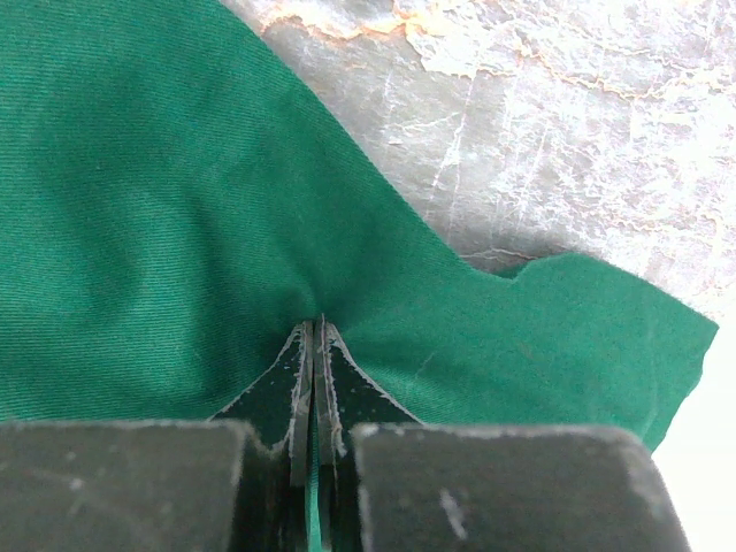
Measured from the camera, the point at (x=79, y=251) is 0.113 m away.
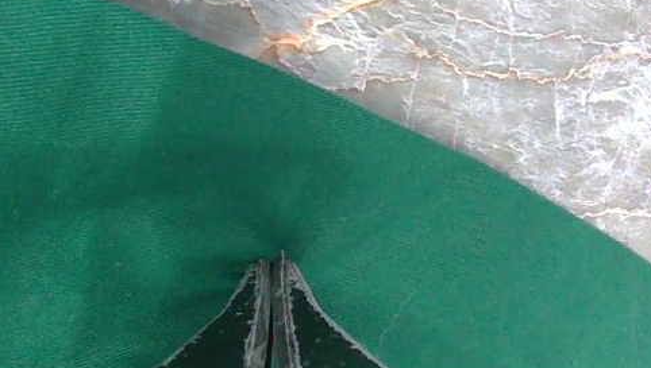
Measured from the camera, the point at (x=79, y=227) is 0.126 m away.
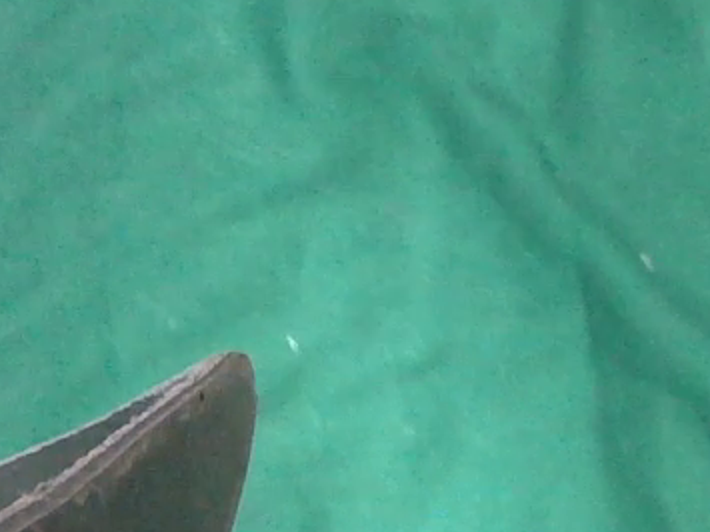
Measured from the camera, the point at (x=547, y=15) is 0.284 m away.
